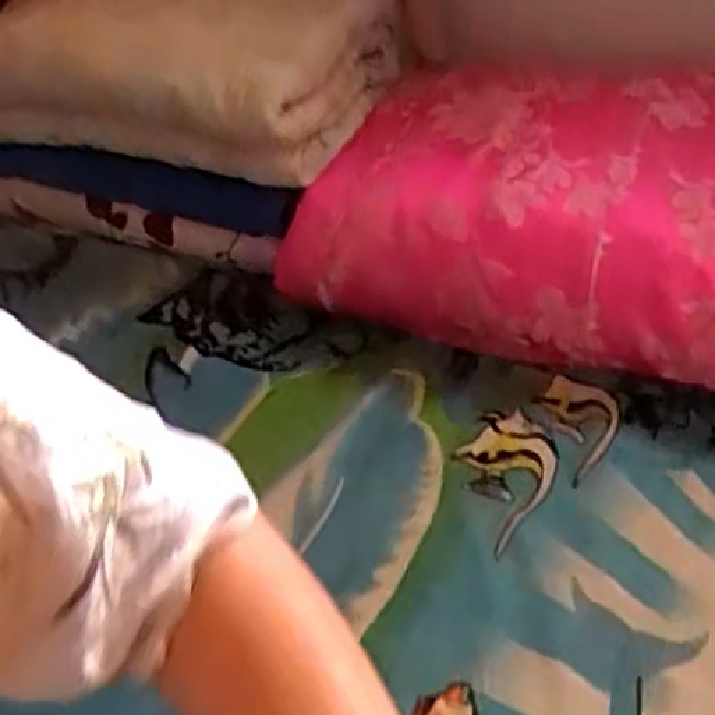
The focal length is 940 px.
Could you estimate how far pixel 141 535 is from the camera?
1.203 ft

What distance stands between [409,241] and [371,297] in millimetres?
65

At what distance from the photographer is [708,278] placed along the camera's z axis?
735 millimetres

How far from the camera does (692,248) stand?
0.75 m

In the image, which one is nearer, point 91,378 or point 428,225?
point 91,378

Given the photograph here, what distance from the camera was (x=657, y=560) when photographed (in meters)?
0.68

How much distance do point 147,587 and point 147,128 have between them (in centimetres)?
63.3

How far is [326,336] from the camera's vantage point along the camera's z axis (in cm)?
90.9

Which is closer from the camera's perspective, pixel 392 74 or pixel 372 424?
pixel 372 424

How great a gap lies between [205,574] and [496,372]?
492 mm

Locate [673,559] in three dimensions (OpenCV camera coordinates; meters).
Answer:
(0.228, 0.146, 0.677)

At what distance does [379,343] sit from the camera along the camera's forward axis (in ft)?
2.96

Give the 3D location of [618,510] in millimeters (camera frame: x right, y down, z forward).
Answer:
(197, 116, 710)

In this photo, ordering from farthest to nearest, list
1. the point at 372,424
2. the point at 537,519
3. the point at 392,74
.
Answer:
the point at 392,74 > the point at 372,424 > the point at 537,519

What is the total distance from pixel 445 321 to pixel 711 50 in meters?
0.38

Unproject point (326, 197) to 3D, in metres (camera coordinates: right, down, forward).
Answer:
(-0.029, -0.151, 0.883)

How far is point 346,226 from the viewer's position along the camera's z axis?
0.85 meters

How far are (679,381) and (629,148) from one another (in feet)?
0.73

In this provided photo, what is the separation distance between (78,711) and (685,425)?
49.9 cm

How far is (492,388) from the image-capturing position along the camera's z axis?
825mm

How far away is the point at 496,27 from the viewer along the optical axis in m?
1.02

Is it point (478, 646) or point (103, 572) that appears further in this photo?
point (478, 646)

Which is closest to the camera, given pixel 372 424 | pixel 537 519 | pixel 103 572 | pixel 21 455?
pixel 21 455
